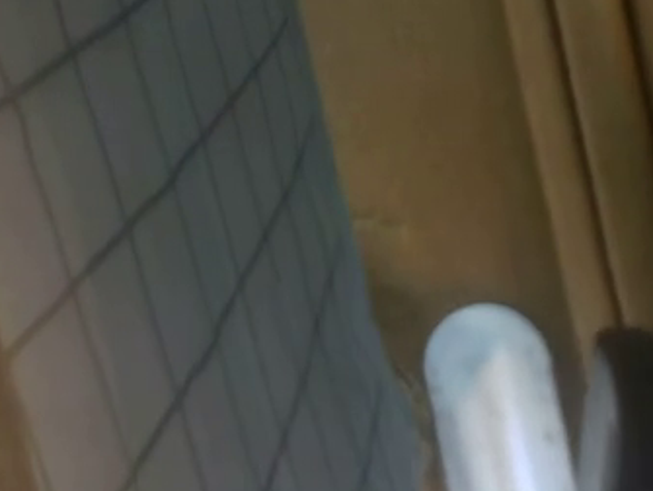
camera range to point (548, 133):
13.7 cm
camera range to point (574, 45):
13.3 cm
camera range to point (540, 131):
13.7 cm
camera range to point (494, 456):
14.1 cm
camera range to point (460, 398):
14.1 cm
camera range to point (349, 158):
15.0 cm
